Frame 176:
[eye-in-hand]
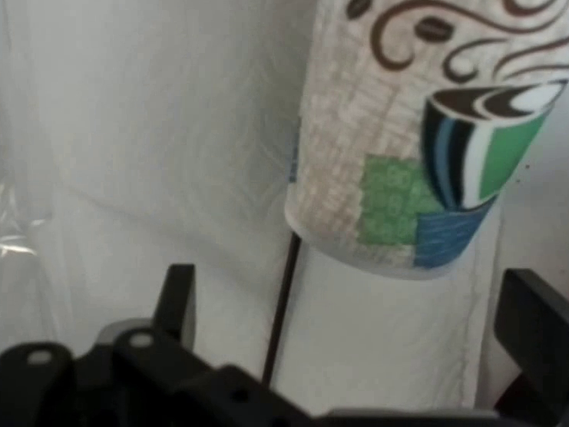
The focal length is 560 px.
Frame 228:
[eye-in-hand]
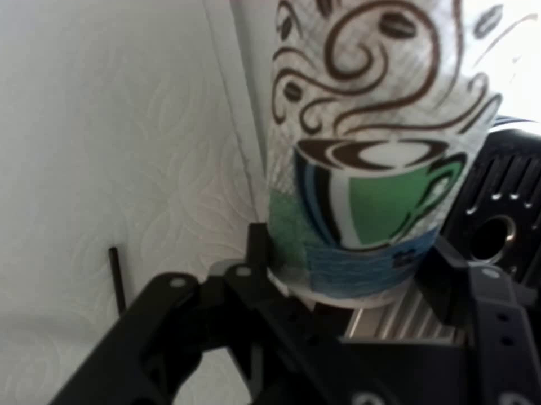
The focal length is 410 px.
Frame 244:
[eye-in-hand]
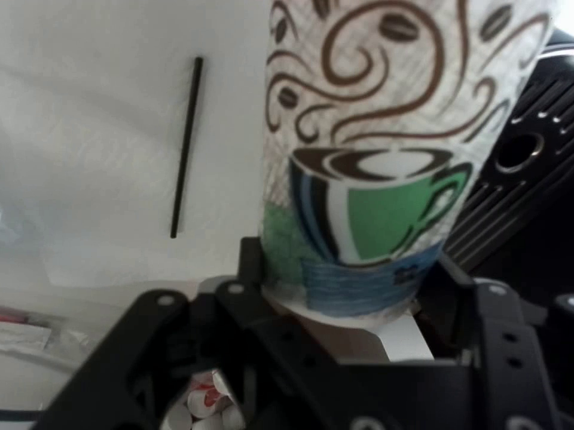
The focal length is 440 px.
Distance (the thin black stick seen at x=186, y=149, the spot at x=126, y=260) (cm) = 10.0
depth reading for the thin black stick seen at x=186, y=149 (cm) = 24.7
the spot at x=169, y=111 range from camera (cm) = 23.0
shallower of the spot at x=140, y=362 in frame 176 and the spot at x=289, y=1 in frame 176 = spot at x=140, y=362 in frame 176
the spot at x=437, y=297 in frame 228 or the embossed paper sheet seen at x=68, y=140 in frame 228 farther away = embossed paper sheet seen at x=68, y=140 in frame 228
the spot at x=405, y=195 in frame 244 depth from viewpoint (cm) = 10.8
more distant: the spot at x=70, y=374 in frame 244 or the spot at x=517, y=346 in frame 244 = spot at x=70, y=374 in frame 244
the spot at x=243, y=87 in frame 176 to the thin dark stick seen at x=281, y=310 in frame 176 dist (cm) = 9.2
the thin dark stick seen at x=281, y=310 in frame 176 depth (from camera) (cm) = 23.5
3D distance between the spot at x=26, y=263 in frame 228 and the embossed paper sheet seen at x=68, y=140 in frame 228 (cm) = 5.8
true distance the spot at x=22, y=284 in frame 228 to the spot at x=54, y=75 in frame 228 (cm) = 9.3
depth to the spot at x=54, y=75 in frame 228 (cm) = 15.9
